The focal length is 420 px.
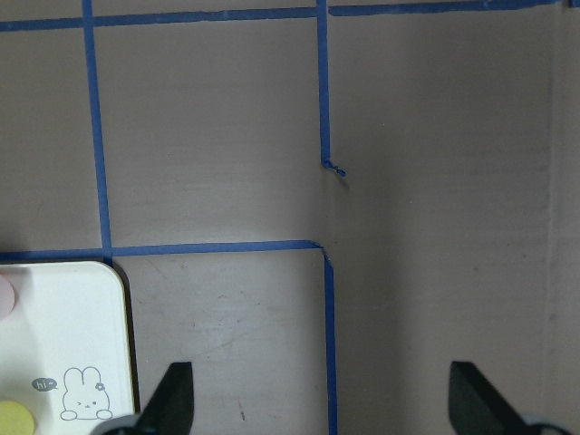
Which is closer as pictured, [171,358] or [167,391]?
[167,391]

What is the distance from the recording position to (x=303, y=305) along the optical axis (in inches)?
18.21

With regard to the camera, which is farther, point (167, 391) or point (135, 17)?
point (135, 17)

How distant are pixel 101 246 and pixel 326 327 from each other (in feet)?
0.855

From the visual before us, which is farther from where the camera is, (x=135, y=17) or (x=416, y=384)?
(x=416, y=384)

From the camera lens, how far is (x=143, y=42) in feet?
1.423

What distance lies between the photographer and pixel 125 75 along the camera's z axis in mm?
437

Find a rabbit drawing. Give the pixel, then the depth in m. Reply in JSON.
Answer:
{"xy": [82, 399], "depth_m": 0.473}

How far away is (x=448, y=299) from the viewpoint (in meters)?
0.461

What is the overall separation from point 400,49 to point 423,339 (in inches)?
12.29

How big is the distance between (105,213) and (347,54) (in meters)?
0.306

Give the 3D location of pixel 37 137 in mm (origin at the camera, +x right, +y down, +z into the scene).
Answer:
(-270, -87, 444)

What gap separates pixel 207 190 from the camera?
450 millimetres

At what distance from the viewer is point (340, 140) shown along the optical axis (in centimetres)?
44.3

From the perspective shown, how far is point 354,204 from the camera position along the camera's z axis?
45.0 cm

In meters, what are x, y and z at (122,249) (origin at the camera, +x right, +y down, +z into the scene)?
(-0.184, 0.033, 0.457)

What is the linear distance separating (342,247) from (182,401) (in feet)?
1.104

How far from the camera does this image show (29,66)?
0.436 metres
